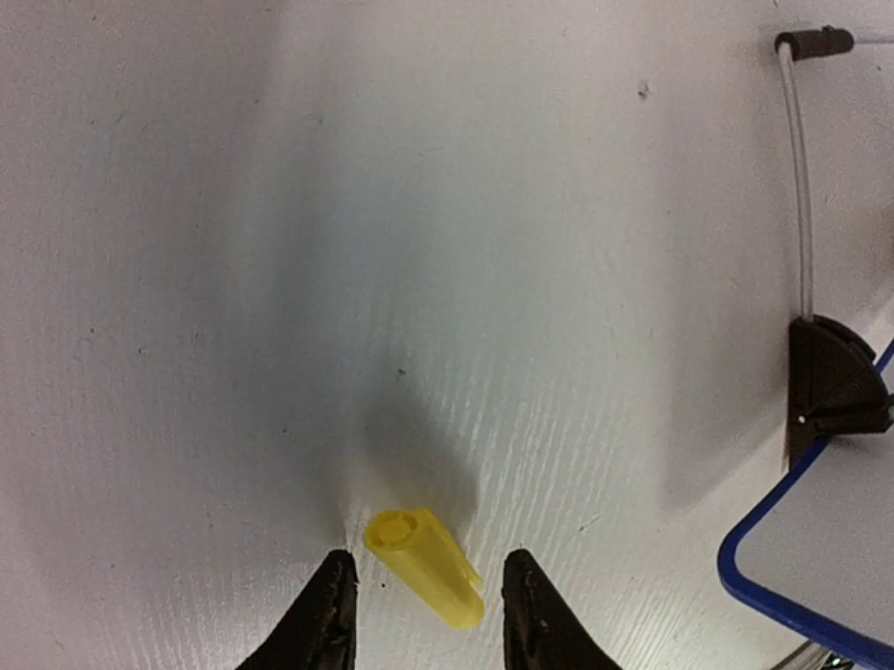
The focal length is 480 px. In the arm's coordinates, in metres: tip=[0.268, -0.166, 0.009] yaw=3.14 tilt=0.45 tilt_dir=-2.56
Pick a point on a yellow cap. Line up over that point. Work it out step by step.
Yellow cap: pixel (408, 540)
Where the gripper would land: (436, 566)
Gap right in the image ~ -0.005 m
Gap up in the image ~ 0.008 m
Image right, in the arm's axes = (cos(yaw), sin(yaw)) = (cos(3.14), sin(3.14)) = (-1.000, 0.002)
Image up, in the arm's axes = (-sin(yaw), cos(yaw)) = (-0.002, -1.000)
Move = gap right * image right + gap up * image up = -0.005 * (-1.000, 0.002) + 0.008 * (-0.002, -1.000) = (0.005, -0.008) m
Goal = tip + move = (0.268, -0.166) + (0.005, -0.008) = (0.273, -0.174) m
Distance to move = sqrt(0.005**2 + (-0.008)**2) = 0.009 m
Already lined up (within 0.02 m)? 0.009 < 0.02, so yes
